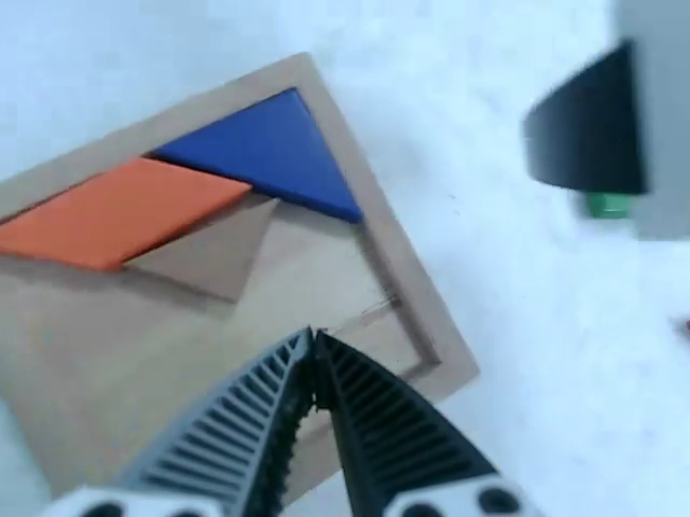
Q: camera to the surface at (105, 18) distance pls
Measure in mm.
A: 157 mm
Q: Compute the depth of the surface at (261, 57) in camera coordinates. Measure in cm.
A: 16.5 cm
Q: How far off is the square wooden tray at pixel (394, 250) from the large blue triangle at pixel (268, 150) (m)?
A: 0.050 m
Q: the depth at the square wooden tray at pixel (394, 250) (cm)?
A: 15.6 cm
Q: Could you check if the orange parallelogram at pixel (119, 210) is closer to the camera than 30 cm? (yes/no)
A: yes
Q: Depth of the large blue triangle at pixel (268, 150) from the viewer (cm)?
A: 15.1 cm
